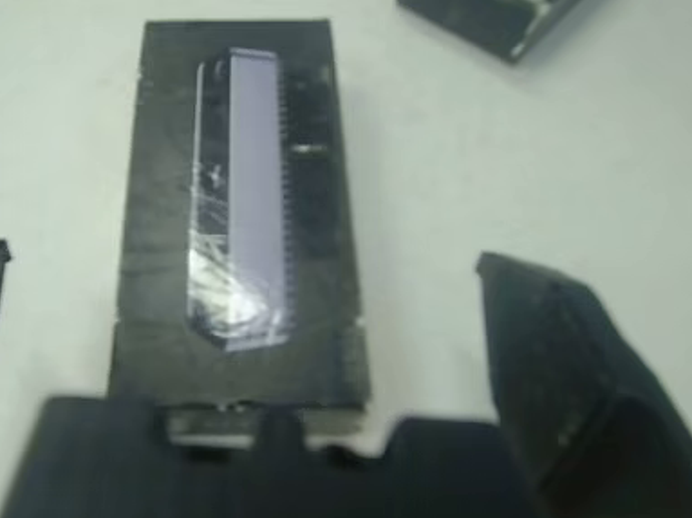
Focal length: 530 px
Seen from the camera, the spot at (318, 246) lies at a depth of 0.122 metres.
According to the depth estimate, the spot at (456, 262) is 0.155 metres from the camera.
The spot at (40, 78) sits 0.166 metres from the camera.
